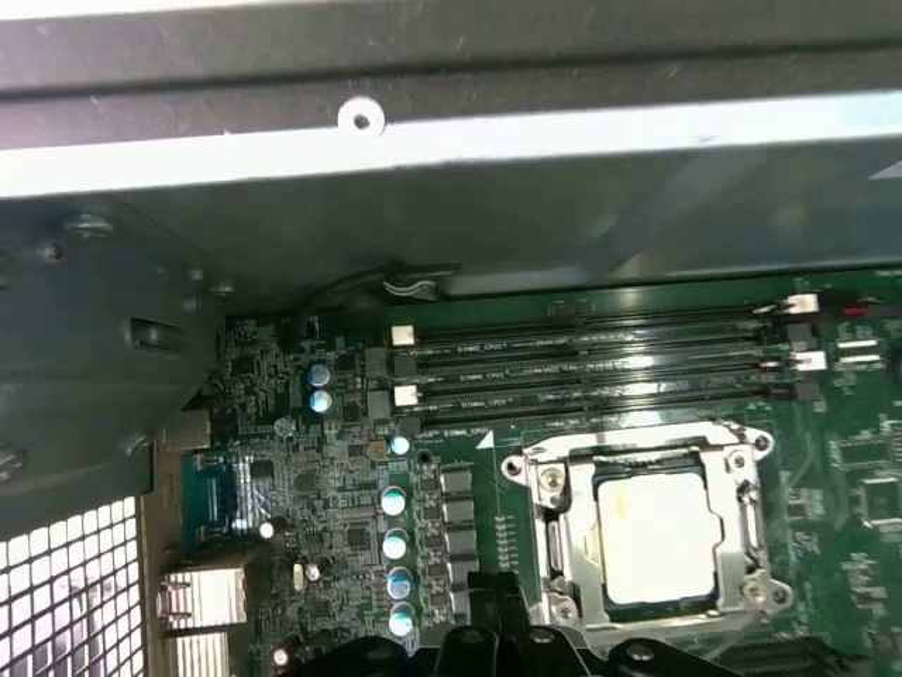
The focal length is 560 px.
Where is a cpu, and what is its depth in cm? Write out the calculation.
Position in the image: (651, 536)
Edges: (654, 472), (665, 601)
Apparent span = √((665 - 654)² + (601 - 472)²) = 129 px
True span ≈ 4.5 cm
Distance from the camera = focal length · true span / apparent span = 560 · 4.5 / 129 = 19.5 cm
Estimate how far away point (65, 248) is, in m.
0.092
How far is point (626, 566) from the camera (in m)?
0.194
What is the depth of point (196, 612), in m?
0.167
